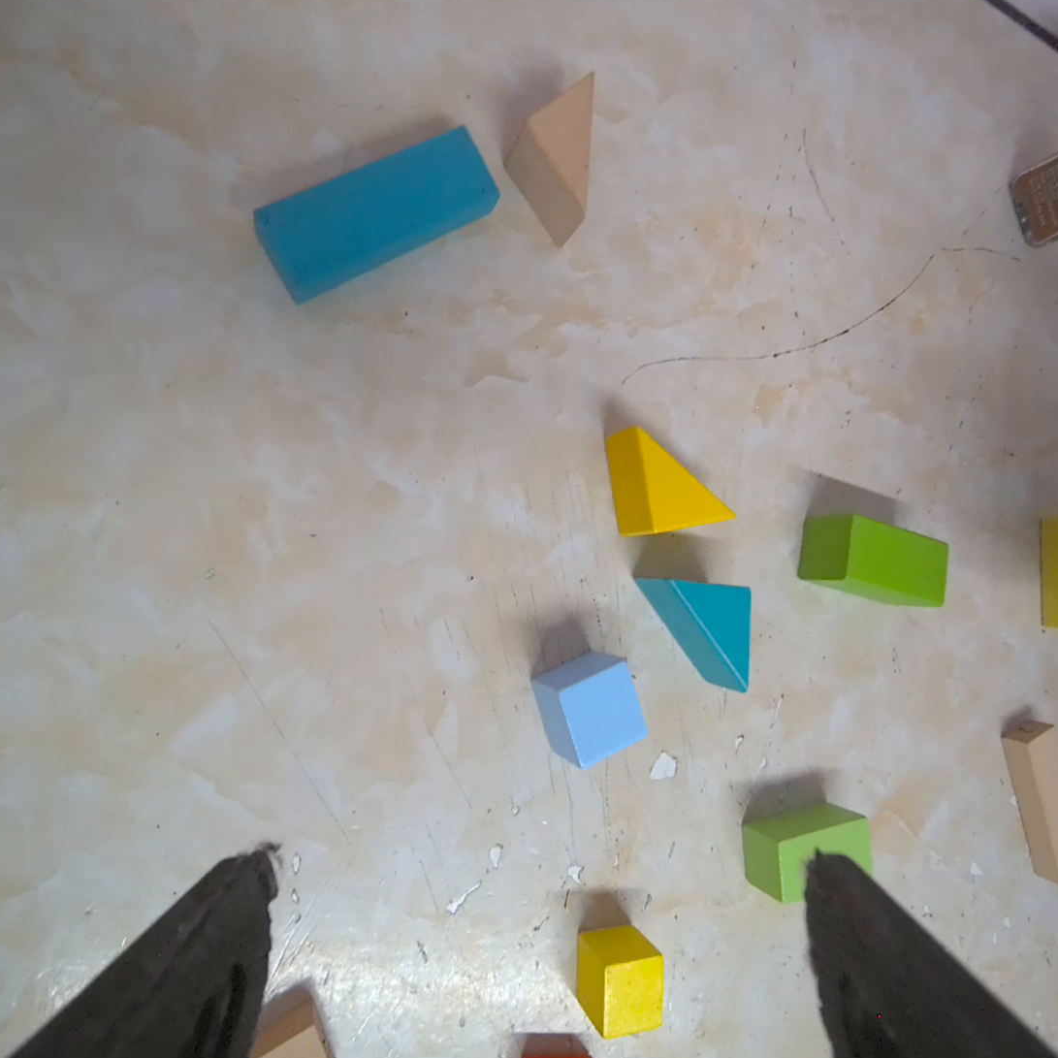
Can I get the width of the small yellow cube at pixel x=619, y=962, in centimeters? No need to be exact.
3 cm
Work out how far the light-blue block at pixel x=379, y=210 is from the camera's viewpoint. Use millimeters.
242 mm
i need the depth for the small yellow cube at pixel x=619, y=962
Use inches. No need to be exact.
10 in
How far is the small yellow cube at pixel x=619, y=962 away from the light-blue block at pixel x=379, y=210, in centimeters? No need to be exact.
28 cm
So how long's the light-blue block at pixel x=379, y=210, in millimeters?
91 mm
